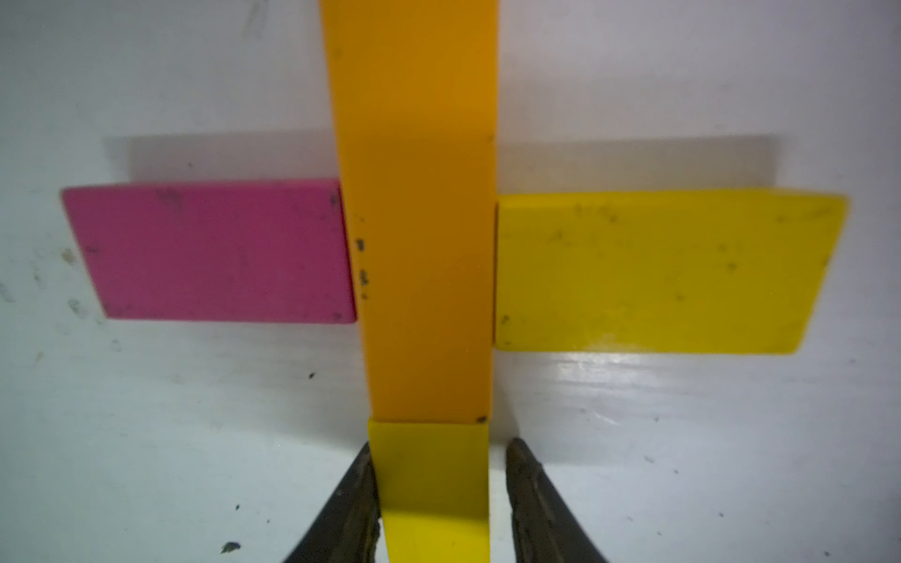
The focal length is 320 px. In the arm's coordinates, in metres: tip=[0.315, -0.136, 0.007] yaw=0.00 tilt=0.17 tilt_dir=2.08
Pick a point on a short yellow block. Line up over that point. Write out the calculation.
Short yellow block: at (429, 473)
Spot straight below the gripper: (445, 456)
Gap right in the picture ≈ -0.003 m
Gap up in the picture ≈ 0.008 m (as if seen from straight overhead; perspective puts the point's pixel below the landing spot)
Picture right, in the arm's axes = (cos(yaw), sin(yaw)) = (cos(0.00), sin(0.00)) = (1.000, 0.000)
Picture up, in the arm's axes = (-sin(yaw), cos(yaw)) = (0.000, 1.000)
Move = gap right * picture right + gap up * picture up = -0.003 * (1.000, 0.000) + 0.008 * (0.000, 1.000) = (-0.003, 0.008) m
Goal = tip + move = (0.315, -0.136) + (-0.003, 0.008) = (0.312, -0.128) m
Length of the move = sqrt((-0.003)^2 + 0.008^2) = 0.009 m
Lined up to begin with (within 0.02 m)? 0.009 < 0.02, so yes
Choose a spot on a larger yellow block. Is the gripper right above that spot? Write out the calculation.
Larger yellow block: at (663, 272)
Spot straight below the gripper: (445, 456)
Gap right in the picture ≈ 0.043 m
Gap up in the picture ≈ 0.059 m
Picture right, in the arm's axes = (cos(yaw), sin(yaw)) = (cos(0.00), sin(0.00)) = (1.000, 0.000)
Picture up, in the arm's axes = (-sin(yaw), cos(yaw)) = (0.000, 1.000)
Move = gap right * picture right + gap up * picture up = 0.043 * (1.000, 0.000) + 0.059 * (0.000, 1.000) = (0.043, 0.059) m
Goal = tip + move = (0.315, -0.136) + (0.043, 0.059) = (0.358, -0.077) m
Length of the move = sqrt(0.043^2 + 0.059^2) = 0.073 m
Lined up (within 0.02 m)? 0.073 >= 0.02, so no
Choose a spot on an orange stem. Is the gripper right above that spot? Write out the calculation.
Orange stem: at (415, 219)
Spot straight below the gripper: (445, 456)
Gap right in the picture ≈ -0.005 m
Gap up in the picture ≈ 0.068 m
Picture right, in the arm's axes = (cos(yaw), sin(yaw)) = (cos(0.00), sin(0.00)) = (1.000, 0.000)
Picture up, in the arm's axes = (-sin(yaw), cos(yaw)) = (0.000, 1.000)
Move = gap right * picture right + gap up * picture up = -0.005 * (1.000, 0.000) + 0.068 * (0.000, 1.000) = (-0.005, 0.068) m
Goal = tip + move = (0.315, -0.136) + (-0.005, 0.068) = (0.310, -0.068) m
Length of the move = sqrt((-0.005)^2 + 0.068^2) = 0.068 m
Lined up (within 0.02 m)? 0.068 >= 0.02, so no
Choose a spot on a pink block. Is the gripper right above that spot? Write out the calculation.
Pink block: at (209, 251)
Spot straight below the gripper: (445, 456)
Gap right in the picture ≈ -0.049 m
Gap up in the picture ≈ 0.062 m
Picture right, in the arm's axes = (cos(yaw), sin(yaw)) = (cos(0.00), sin(0.00)) = (1.000, 0.000)
Picture up, in the arm's axes = (-sin(yaw), cos(yaw)) = (0.000, 1.000)
Move = gap right * picture right + gap up * picture up = -0.049 * (1.000, 0.000) + 0.062 * (0.000, 1.000) = (-0.049, 0.062) m
Goal = tip + move = (0.315, -0.136) + (-0.049, 0.062) = (0.266, -0.074) m
Length of the move = sqrt((-0.049)^2 + 0.062^2) = 0.079 m
Lined up (within 0.02 m)? 0.079 >= 0.02, so no
